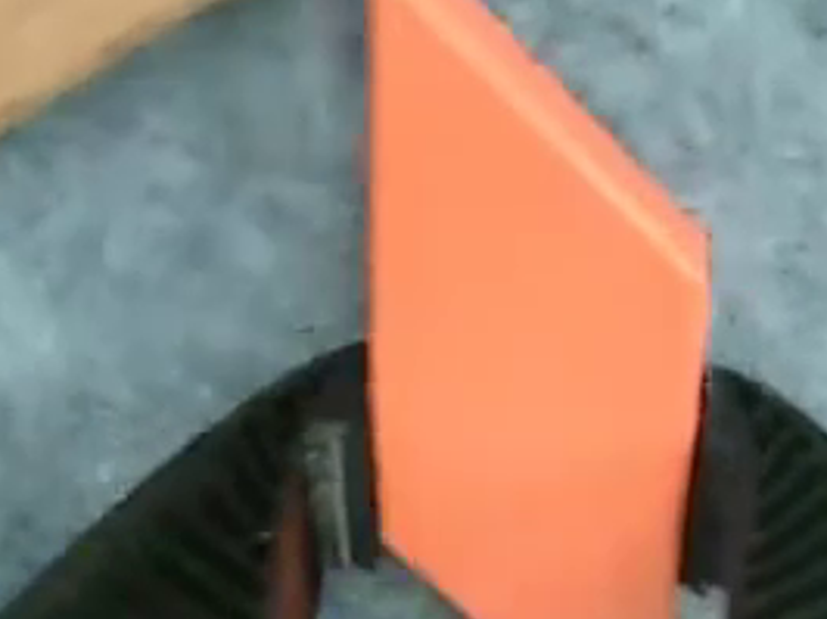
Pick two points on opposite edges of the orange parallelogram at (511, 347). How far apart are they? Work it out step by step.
True size ~ 2.6 cm
Edge pixels: (368, 349), (706, 346)
Size in pixels = sqrt((706 - 368)**2 + (349 - 346)**2) = 338 px
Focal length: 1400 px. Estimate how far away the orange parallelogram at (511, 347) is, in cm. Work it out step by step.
Distance = focal length * true size / size in pixels = 1400 * 2.6 / 338 = 10.8 cm
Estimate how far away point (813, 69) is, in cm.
11.1
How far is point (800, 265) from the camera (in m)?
0.117
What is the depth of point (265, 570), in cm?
9.5
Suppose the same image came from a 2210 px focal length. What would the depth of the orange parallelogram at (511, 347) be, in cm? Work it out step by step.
Distance = focal length * true size / size in pixels = 2210 * 2.6 / 338 = 17.0 cm
